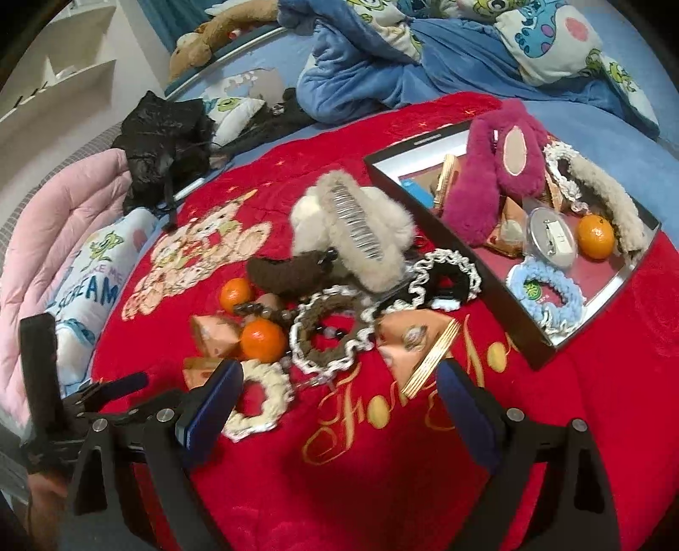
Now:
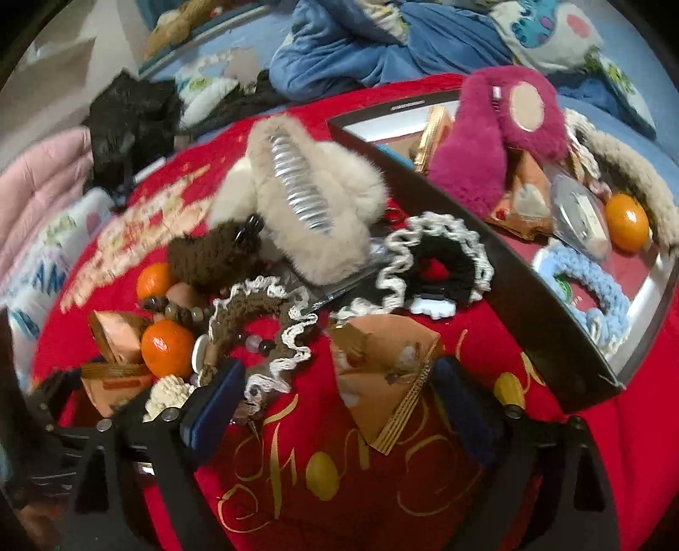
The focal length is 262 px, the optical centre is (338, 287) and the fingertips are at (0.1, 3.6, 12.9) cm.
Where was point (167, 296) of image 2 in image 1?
[260, 303]
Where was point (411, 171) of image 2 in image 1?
[431, 212]
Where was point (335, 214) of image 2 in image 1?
[384, 247]
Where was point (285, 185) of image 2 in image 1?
[348, 225]
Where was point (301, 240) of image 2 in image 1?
[364, 265]
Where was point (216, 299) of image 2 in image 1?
[300, 304]
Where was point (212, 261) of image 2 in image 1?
[301, 278]
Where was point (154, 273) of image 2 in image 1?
[235, 285]
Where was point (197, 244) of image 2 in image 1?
[283, 265]
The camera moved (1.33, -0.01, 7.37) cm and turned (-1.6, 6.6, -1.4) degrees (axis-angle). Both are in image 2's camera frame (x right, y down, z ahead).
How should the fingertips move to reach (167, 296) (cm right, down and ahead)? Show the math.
Same point in image 1: (260, 303)
Lens distortion: too large to triangulate
Estimated depth ≈ 14.2 cm
Right of the camera ≈ -11.0 cm
Down from the camera ≈ 0.6 cm
Offset = (right, down, depth) - fingertips = (-11.0, 0.6, 14.2) - (0.1, 3.6, 12.9) = (-11.1, -3.0, 1.3) cm
Between the fingers? no
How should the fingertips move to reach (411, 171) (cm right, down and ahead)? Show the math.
Same point in image 1: (431, 212)
Lens distortion: too large to triangulate
Estimated depth ≈ 13.3 cm
Right of the camera ≈ 4.1 cm
Down from the camera ≈ -6.6 cm
Offset = (right, down, depth) - fingertips = (4.1, -6.6, 13.3) - (0.1, 3.6, 12.9) = (4.0, -10.2, 0.4) cm
Between the fingers? no
